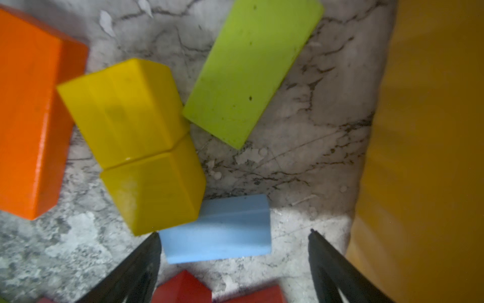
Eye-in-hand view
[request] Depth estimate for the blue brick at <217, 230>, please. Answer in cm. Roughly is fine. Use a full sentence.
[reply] The blue brick at <217, 230> appears at a camera distance of 9 cm.
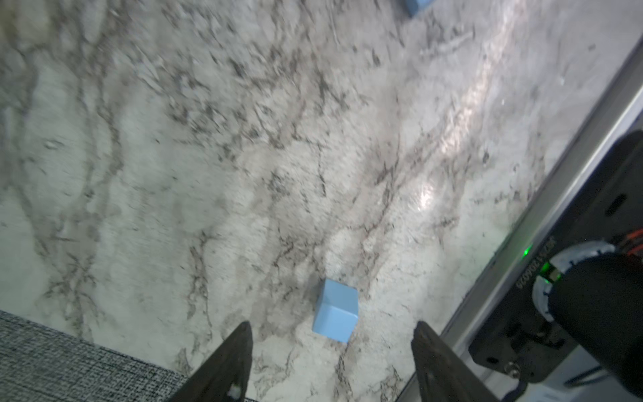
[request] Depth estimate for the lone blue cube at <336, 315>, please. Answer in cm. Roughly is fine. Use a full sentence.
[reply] The lone blue cube at <336, 315> appears at a camera distance of 17 cm.
